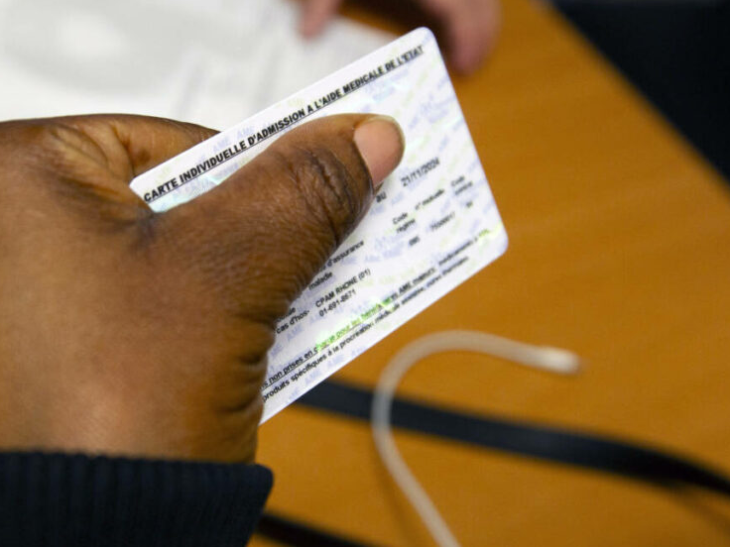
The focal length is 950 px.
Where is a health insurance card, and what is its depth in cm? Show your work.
Location: (392, 232)
Edges: (264, 420), (431, 37)
Size in pixels = sqrt((431 - 264)**2 + (420 - 37)**2) = 418 px
Real size ~ 9.6 cm
Depth = focal length * real size / size in pixels = 950 * 9.6 / 418 = 21.8 cm
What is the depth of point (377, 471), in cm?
29.4
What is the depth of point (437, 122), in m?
0.22
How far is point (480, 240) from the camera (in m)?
0.23
